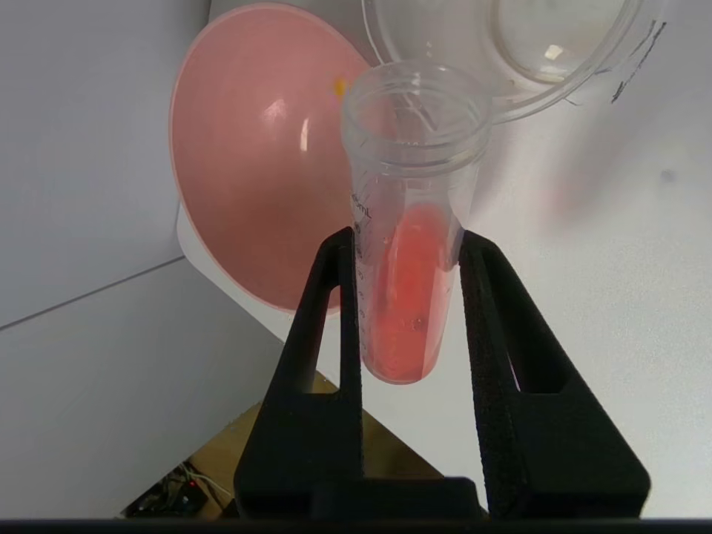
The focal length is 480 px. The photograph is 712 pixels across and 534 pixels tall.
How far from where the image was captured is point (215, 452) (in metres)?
2.24

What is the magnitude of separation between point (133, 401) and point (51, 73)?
1.173ft

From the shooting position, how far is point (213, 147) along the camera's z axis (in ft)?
0.92

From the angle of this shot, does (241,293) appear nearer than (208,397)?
Yes

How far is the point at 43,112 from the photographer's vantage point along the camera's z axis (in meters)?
0.27

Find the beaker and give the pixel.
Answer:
(513, 53)

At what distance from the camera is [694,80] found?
19.0 centimetres

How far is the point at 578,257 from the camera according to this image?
240 mm

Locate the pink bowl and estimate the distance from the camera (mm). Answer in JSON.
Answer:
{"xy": [254, 163], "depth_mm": 296}

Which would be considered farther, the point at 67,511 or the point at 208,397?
the point at 208,397

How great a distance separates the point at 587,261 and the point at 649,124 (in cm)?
6.9

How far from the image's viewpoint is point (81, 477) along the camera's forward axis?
50.6 cm

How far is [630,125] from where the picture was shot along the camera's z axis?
0.683ft

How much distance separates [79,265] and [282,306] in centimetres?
18.9

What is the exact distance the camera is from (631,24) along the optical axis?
0.20m

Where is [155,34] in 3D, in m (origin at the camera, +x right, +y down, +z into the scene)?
(-0.125, -0.145, 0.298)

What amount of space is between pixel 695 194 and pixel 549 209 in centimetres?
6.2

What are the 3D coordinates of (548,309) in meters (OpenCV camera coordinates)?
(0.105, 0.023, 0.259)

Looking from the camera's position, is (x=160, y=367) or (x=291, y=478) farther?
(x=160, y=367)
